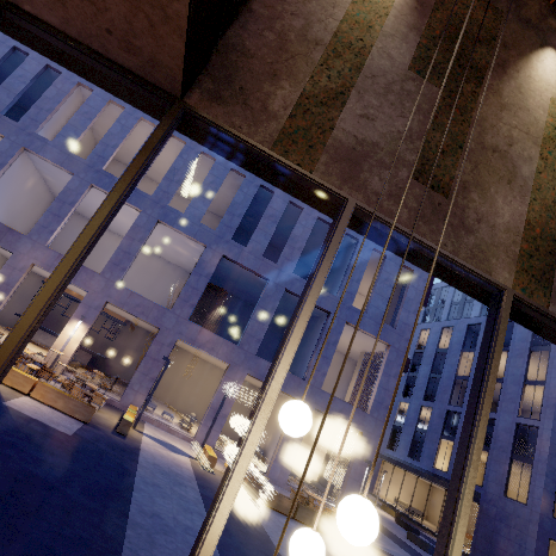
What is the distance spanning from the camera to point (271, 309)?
2123 centimetres

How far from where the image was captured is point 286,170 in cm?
386

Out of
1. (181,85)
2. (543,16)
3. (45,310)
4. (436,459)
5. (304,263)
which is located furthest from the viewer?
(436,459)

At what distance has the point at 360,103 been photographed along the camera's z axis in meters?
4.23

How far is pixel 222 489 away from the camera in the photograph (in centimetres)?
312

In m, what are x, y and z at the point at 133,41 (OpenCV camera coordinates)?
(-1.28, -2.09, 3.11)

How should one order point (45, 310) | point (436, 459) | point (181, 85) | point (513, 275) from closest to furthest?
1. point (45, 310)
2. point (181, 85)
3. point (513, 275)
4. point (436, 459)

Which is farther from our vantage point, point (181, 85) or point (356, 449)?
point (356, 449)

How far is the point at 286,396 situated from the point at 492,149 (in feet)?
63.8

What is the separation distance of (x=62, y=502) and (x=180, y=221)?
1558 centimetres

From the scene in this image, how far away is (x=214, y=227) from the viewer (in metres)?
29.4

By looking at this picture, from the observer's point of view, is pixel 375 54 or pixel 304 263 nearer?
pixel 375 54

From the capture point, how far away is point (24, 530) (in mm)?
5482

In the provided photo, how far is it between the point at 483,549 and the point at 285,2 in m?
38.7

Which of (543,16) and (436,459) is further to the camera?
(436,459)

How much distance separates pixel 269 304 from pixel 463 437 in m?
17.4

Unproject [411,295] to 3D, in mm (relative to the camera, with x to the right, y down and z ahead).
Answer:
(8048, 921, 24049)

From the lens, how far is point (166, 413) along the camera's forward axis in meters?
20.0

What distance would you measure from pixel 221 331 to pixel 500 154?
2501cm

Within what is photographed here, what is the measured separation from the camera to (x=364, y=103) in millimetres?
4246

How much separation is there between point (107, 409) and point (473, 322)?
3871 cm

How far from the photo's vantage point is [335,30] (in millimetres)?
4344

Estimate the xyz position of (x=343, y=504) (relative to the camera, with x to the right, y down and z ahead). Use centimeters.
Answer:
(30, 105, 193)
